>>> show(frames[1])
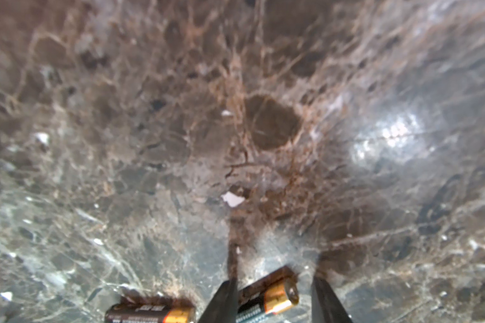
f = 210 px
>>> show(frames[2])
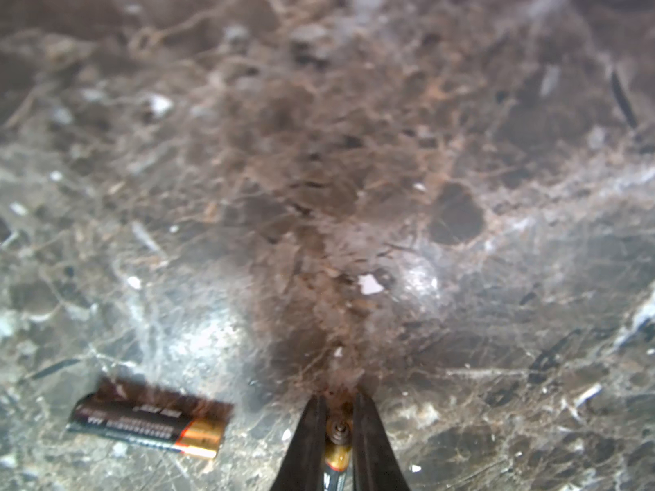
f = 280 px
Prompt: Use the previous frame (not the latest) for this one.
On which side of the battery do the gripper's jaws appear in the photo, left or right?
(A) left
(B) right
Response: (B) right

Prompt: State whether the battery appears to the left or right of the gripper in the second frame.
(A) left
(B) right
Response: (A) left

